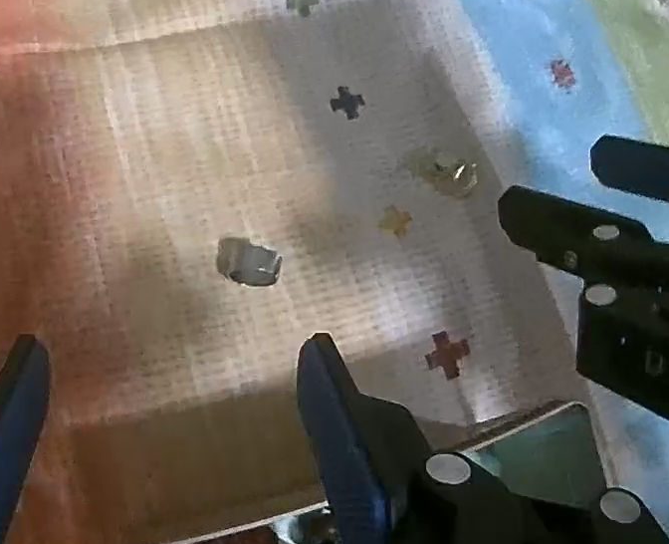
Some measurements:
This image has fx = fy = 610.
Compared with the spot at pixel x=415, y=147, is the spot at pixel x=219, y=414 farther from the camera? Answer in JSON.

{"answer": false}

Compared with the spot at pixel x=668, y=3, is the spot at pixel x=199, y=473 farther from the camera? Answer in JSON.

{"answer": false}

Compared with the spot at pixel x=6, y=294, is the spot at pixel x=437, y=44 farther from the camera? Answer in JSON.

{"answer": true}

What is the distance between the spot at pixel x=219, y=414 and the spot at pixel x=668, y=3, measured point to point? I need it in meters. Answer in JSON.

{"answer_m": 0.435}

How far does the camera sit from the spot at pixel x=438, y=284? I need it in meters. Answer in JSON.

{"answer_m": 0.249}

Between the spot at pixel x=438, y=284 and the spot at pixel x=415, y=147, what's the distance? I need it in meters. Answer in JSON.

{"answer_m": 0.061}

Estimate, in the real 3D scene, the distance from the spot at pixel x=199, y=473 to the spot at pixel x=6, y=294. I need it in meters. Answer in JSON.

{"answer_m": 0.091}

